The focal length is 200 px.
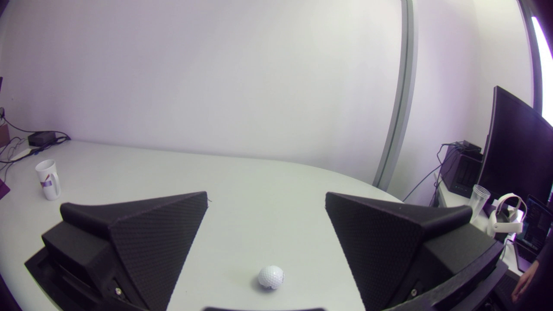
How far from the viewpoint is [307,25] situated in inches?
26.57

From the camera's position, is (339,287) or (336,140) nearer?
(339,287)

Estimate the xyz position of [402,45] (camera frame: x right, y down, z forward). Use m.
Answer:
(0.485, -0.365, 0.527)

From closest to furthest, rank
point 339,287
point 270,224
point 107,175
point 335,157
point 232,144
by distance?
point 339,287
point 270,224
point 107,175
point 232,144
point 335,157

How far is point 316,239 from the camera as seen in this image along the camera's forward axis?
1.305 ft

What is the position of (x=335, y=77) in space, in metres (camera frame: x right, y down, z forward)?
(0.275, -0.285, 0.758)

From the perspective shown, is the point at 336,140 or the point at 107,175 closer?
the point at 107,175

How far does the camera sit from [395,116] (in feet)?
1.997

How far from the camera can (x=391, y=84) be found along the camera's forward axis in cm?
79.2

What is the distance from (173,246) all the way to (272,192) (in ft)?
1.706

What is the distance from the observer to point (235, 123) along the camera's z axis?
2.550 ft

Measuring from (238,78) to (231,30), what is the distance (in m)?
0.200

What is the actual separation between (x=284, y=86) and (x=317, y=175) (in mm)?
366

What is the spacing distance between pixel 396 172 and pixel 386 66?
1.951 ft

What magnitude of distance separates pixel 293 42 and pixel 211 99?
390 millimetres

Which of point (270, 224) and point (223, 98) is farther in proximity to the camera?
point (223, 98)

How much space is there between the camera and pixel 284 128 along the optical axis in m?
0.806

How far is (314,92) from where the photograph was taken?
77.2cm

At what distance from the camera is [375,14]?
26.39 inches

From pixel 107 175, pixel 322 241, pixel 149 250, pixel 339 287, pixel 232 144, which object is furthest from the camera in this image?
pixel 232 144

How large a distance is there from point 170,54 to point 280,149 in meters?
0.608

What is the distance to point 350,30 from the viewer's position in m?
0.694

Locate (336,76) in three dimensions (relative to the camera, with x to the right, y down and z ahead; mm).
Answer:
(281, -290, 757)
